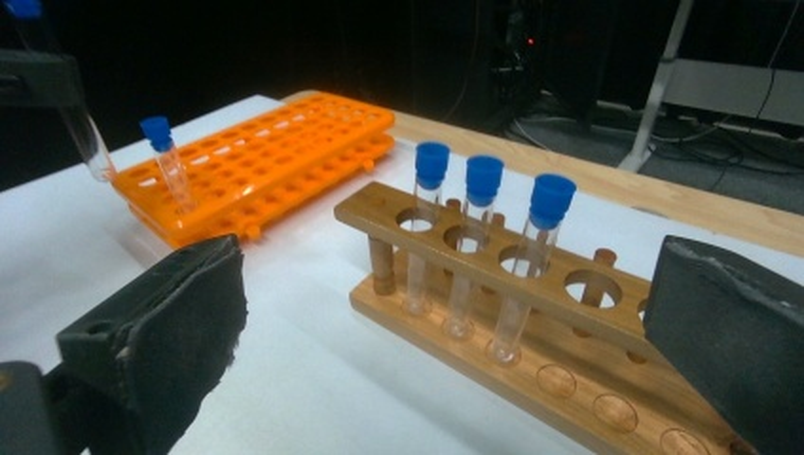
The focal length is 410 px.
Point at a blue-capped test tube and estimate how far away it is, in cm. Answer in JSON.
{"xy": [554, 186], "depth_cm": 16.1}
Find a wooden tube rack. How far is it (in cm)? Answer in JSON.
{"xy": [590, 378], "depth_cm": 21.4}
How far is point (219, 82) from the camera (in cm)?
124.8
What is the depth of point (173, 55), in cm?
110.0
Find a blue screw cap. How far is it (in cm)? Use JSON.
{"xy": [484, 165], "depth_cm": 17.9}
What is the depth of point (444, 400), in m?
0.226
